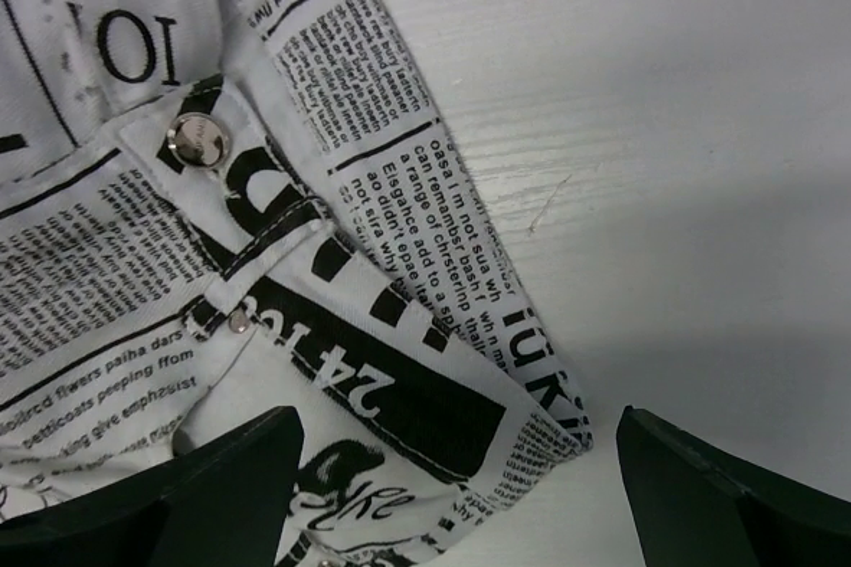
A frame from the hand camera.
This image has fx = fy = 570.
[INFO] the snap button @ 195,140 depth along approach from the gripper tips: 8.4cm.
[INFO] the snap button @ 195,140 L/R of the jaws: Left.
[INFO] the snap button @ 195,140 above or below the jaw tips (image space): Above.
